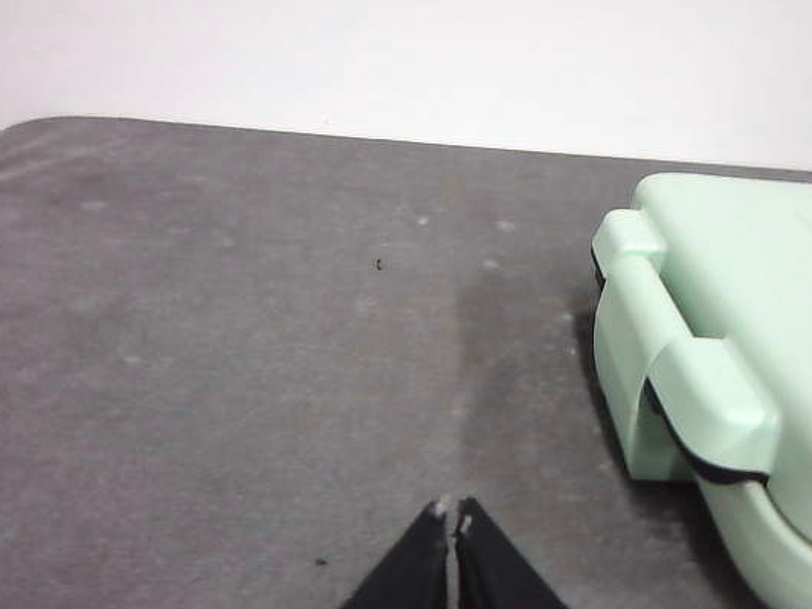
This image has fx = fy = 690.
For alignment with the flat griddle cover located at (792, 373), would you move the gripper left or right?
Right.

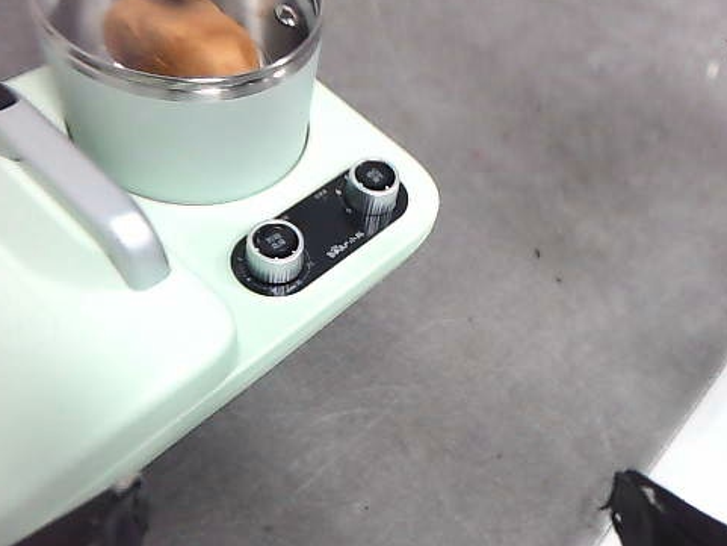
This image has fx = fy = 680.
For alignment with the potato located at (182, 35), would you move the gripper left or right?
Left.

